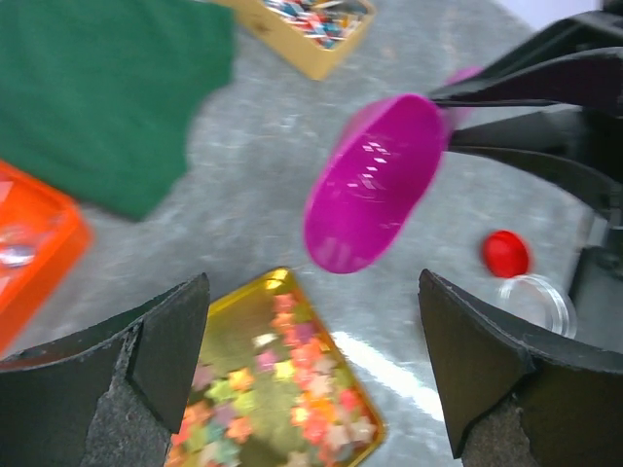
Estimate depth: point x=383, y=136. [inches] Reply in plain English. Relative to the camera, point x=383, y=136 sits at a depth of 8.4in.
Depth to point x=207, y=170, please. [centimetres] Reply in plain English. From the lens, point x=207, y=170 is about 40.6cm away.
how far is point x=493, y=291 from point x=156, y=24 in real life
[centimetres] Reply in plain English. The Euclidean distance from point x=156, y=24 to point x=493, y=291 measures 49.6cm.
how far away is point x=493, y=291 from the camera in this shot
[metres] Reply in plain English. The camera is separated from point x=493, y=291 by 0.451m.
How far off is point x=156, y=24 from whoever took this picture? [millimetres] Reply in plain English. Point x=156, y=24 lies at roughly 426mm from the camera.
